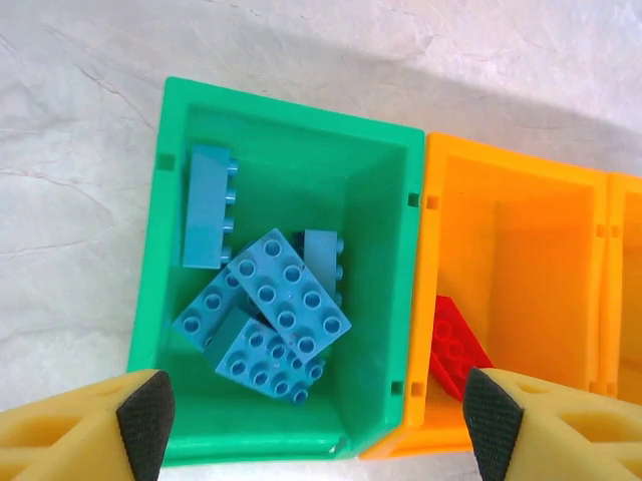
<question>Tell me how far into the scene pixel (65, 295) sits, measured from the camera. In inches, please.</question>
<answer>8.4 inches</answer>
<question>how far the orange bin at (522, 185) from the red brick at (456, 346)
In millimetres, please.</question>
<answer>109 millimetres</answer>
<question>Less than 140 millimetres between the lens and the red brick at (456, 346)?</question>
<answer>no</answer>
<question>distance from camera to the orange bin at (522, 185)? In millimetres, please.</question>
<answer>238 millimetres</answer>
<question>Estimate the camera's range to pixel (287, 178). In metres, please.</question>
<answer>0.247 metres</answer>
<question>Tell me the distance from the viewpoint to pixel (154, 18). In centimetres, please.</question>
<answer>23.0 centimetres</answer>
